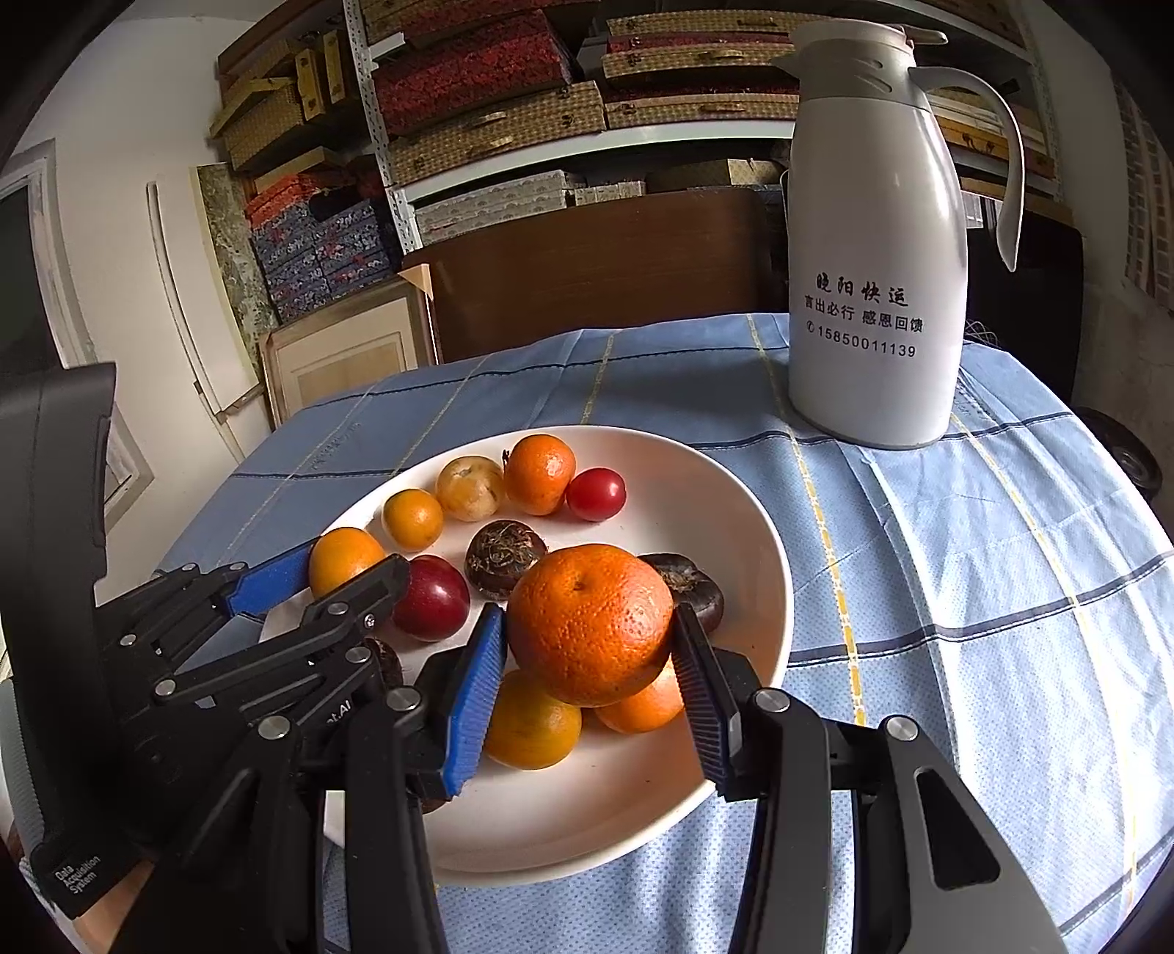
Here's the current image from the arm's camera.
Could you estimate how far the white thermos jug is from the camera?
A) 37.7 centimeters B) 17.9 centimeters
B) 17.9 centimeters
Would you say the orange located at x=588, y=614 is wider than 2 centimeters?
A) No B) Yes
B) Yes
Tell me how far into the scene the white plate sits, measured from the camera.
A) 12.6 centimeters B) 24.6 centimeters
A) 12.6 centimeters
